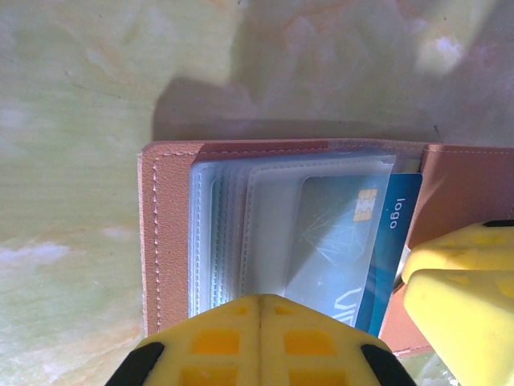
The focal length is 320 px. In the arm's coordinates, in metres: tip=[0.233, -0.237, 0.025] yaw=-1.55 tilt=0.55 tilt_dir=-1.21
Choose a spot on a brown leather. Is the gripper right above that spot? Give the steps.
Brown leather: at (169, 242)
Where the gripper would land: (260, 291)
Gap right in the image ≈ -0.024 m
Gap up in the image ≈ 0.019 m
Image right, in the arm's axes = (cos(yaw), sin(yaw)) = (cos(-1.55), sin(-1.55)) = (0.021, -1.000)
Image up, in the arm's axes = (-sin(yaw), cos(yaw)) = (1.000, 0.021)
Move = gap right × image right + gap up × image up = -0.024 × (0.021, -1.000) + 0.019 × (1.000, 0.021) = (0.018, 0.024) m
New position = tip + move = (0.233, -0.237) + (0.018, 0.024) = (0.251, -0.213) m
Distance to move = √(0.018² + 0.024²) = 0.030 m
Lined up (within 0.02 m)? 0.030 ≥ 0.02, so no
